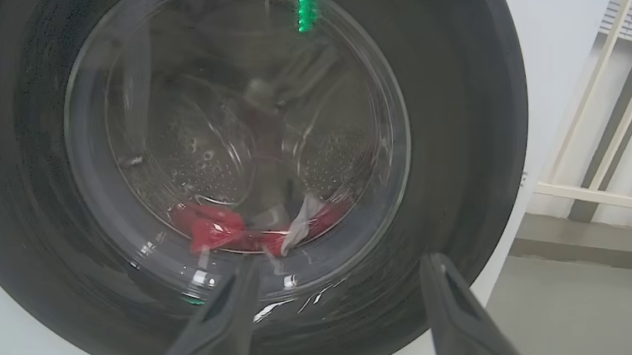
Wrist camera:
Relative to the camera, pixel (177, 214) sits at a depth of 19.6 in.
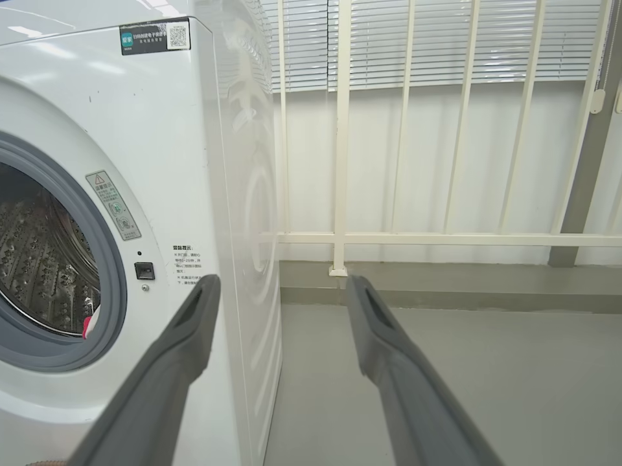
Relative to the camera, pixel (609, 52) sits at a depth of 44.3 in.
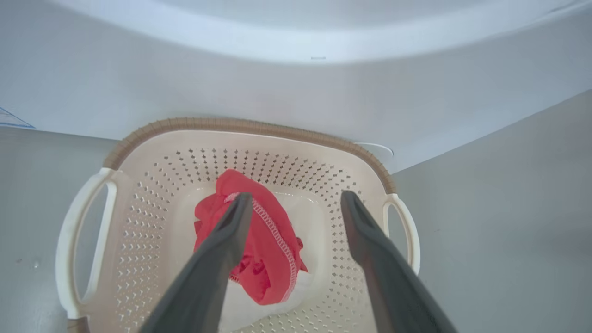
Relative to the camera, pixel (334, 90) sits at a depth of 8.2 in.
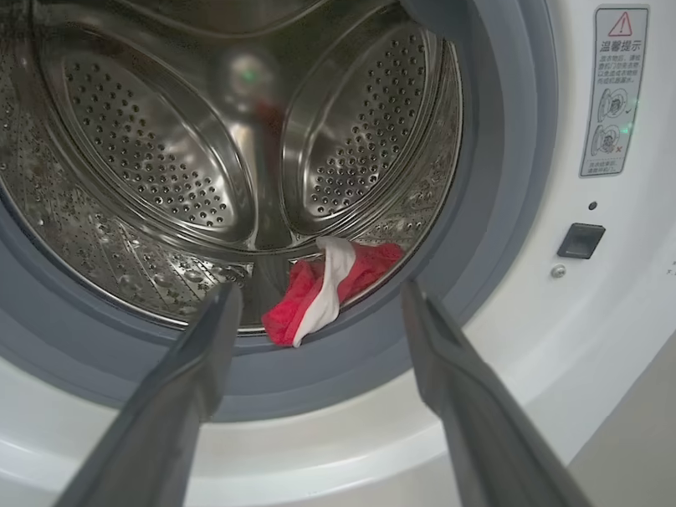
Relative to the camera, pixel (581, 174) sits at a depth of 8.8 in.
